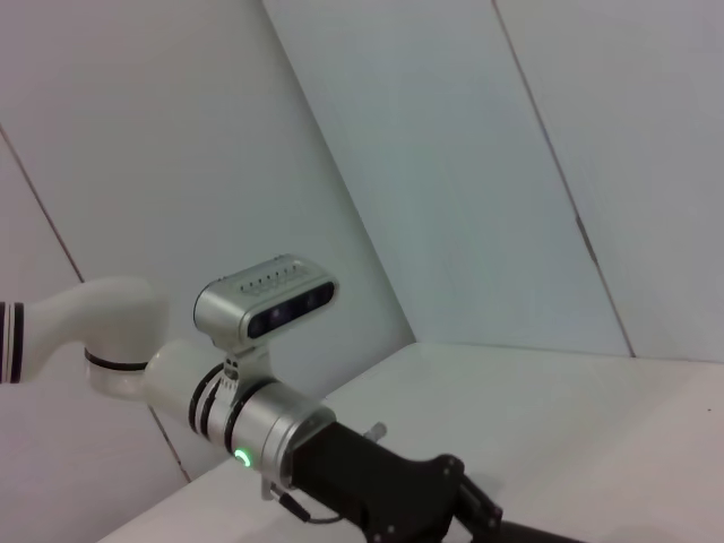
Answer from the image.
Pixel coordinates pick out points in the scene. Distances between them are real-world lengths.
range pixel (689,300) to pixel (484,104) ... 11 inches
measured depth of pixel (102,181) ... 35 inches
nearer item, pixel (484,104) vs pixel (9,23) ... Pixel (484,104)
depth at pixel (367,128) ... 36 inches
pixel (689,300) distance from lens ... 25 inches
